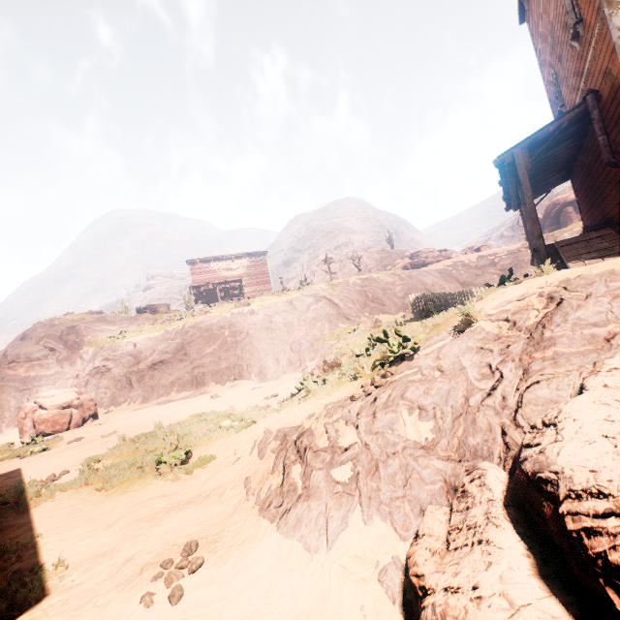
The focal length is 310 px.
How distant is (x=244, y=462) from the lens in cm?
552

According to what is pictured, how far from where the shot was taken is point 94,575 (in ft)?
11.8

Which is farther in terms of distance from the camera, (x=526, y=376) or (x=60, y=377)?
(x=60, y=377)

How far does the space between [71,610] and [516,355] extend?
522cm

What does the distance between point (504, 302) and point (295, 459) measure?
12.1 feet

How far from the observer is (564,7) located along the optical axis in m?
8.05

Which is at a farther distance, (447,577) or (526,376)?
(526,376)

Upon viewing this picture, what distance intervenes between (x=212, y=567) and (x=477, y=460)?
295cm

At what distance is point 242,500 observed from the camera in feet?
15.1

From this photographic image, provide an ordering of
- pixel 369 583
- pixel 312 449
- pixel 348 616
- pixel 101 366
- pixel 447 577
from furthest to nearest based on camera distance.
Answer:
pixel 101 366 > pixel 312 449 > pixel 369 583 > pixel 348 616 > pixel 447 577

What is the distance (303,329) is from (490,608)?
21.3m

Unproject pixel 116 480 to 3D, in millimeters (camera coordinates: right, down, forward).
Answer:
(-3940, 3486, 6320)

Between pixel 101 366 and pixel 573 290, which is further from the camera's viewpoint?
pixel 101 366

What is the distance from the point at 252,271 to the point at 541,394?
3979cm

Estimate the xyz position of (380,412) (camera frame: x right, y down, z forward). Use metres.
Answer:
(0.93, 1.35, 4.11)

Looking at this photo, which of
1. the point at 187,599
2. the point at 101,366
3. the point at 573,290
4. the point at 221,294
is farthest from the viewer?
the point at 221,294

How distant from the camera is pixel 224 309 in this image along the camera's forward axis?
2812 cm

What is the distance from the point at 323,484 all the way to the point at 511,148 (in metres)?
9.68

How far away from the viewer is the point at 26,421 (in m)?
15.1

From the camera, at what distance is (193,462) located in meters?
6.35

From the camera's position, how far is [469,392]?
3.33m

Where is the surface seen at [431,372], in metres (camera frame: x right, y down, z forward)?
(1.62, 0.83, 4.13)

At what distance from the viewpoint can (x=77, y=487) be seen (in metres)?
6.48
